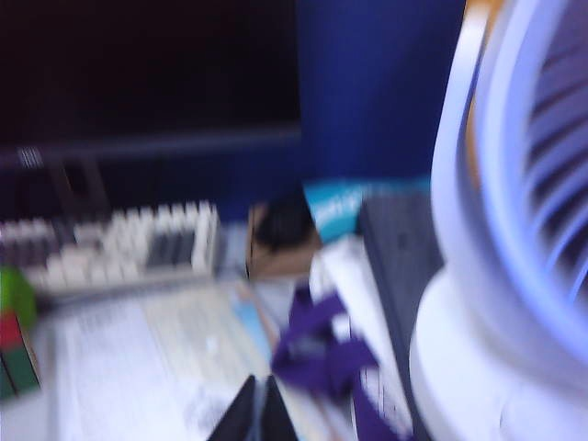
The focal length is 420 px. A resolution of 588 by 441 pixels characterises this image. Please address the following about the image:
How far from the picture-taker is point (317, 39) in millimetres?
569

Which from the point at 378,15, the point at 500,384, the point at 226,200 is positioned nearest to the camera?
the point at 500,384

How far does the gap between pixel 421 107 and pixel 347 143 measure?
4.78 inches

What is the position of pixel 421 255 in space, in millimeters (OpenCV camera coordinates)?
(117, 35, 400)

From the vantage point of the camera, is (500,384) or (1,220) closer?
(500,384)

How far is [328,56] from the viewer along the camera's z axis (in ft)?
1.91

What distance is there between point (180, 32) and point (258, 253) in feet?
0.90

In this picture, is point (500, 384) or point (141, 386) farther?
point (141, 386)

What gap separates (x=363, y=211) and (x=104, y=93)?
1.022 feet

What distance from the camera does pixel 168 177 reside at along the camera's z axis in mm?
628

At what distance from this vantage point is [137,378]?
1.282 ft

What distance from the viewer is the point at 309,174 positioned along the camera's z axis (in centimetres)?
65.4

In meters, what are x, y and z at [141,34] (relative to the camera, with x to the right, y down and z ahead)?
(-0.162, -0.190, 0.433)

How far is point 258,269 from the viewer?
530 millimetres

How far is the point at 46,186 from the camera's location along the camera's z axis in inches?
24.20

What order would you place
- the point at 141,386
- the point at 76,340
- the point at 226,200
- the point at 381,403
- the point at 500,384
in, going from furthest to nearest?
1. the point at 226,200
2. the point at 76,340
3. the point at 141,386
4. the point at 381,403
5. the point at 500,384

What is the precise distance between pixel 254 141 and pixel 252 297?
18.6cm

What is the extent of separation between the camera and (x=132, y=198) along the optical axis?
2.081 ft

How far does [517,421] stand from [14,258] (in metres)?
0.58

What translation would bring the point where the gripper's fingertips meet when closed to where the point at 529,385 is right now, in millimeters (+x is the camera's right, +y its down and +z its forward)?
(143, 59, 148)

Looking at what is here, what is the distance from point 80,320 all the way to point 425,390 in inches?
15.51

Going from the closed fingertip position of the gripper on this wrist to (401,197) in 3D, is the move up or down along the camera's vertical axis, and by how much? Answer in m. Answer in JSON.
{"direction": "up", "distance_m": 0.061}

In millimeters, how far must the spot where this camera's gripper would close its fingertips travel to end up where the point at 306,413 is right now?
277

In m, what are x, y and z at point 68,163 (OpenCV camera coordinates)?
(-0.316, -0.076, 0.575)

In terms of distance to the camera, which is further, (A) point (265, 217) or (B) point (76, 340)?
(A) point (265, 217)

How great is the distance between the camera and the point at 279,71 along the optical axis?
1.541 feet

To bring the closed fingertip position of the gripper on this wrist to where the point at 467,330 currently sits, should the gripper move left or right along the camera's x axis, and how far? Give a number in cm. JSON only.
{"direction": "right", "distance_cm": 12.0}
